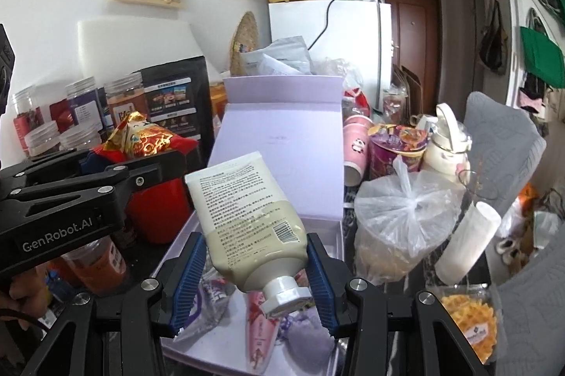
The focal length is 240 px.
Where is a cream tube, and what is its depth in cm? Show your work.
Location: (255, 236)
Opposite edges: (209, 253), (301, 222)
Size in the image = √((301 − 209)² + (253 − 222)²) = 97 px
True size ≈ 4.6 cm
Distance from the camera = focal length × true size / size in the image = 240 × 4.6 / 97 = 11.4 cm
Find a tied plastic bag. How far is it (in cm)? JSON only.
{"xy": [407, 213], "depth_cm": 25.1}
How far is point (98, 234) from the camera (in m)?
0.082
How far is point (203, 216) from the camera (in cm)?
12.6
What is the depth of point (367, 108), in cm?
64.9
